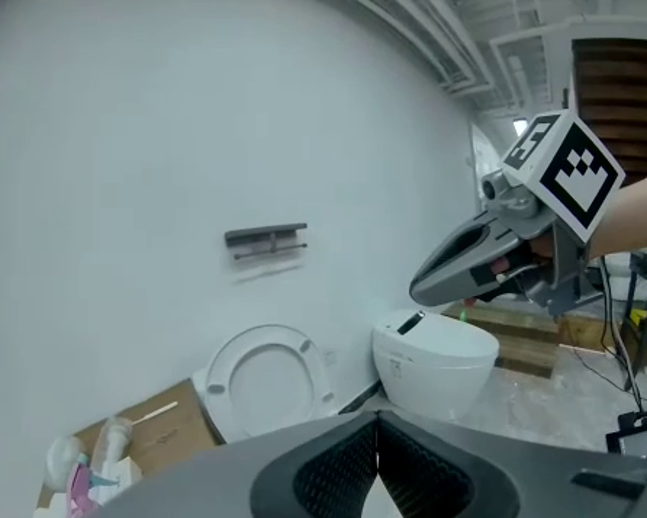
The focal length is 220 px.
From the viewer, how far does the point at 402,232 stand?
1.42 meters

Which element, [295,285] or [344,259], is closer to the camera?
[295,285]

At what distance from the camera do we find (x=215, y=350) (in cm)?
74.7

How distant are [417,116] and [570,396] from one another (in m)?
2.30

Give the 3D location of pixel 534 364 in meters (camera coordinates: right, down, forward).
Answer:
(1.359, 0.657, 0.898)

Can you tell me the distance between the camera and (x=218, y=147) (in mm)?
781

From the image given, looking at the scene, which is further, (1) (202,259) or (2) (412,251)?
(2) (412,251)

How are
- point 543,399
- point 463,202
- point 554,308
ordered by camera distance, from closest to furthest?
point 554,308 < point 543,399 < point 463,202

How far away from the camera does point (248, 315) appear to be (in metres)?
0.83

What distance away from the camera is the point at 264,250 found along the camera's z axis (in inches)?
34.78

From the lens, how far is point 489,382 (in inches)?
39.33

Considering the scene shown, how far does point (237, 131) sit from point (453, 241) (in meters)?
0.91

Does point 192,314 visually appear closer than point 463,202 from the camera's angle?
Yes

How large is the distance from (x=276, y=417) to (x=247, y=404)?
111 mm

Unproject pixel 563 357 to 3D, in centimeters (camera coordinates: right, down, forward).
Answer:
(176.3, 67.5, 90.5)

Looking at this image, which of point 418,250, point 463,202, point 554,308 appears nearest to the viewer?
point 554,308

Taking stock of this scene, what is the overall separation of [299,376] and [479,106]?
3.92 metres

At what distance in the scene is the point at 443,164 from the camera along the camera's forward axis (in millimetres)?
1837

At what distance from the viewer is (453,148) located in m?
2.00

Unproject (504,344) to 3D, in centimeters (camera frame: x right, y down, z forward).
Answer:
(133.1, 60.8, 119.2)

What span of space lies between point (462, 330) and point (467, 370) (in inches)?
10.21

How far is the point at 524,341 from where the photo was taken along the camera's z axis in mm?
1137

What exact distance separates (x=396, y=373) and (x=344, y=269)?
60.9cm
